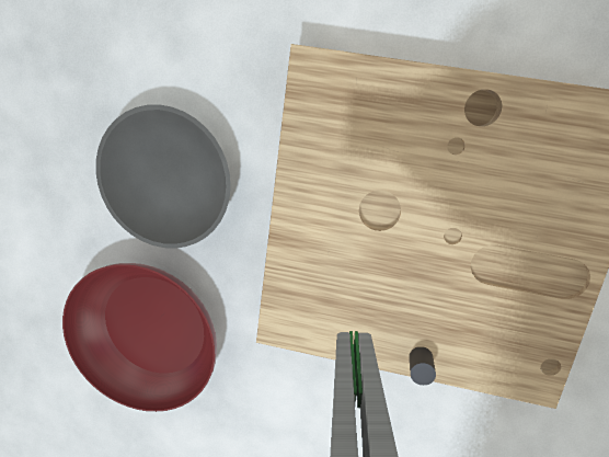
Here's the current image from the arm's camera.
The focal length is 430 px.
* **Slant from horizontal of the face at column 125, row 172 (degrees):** 46
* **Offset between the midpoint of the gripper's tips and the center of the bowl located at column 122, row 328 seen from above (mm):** 182
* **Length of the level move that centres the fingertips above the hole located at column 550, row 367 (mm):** 134
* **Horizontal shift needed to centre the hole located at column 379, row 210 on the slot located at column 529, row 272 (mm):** 92
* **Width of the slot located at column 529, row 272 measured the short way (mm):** 24
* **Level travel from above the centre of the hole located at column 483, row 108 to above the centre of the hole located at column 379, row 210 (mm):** 76
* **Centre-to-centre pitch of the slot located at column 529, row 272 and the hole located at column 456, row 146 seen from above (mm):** 83
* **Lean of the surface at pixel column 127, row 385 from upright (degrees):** 39
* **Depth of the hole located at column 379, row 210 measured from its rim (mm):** 6
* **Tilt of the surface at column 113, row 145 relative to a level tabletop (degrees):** 61
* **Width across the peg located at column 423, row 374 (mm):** 15
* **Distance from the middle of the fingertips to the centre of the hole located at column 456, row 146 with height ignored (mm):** 69
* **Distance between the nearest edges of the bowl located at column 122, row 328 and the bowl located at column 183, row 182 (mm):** 15
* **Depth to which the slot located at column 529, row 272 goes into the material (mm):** 4
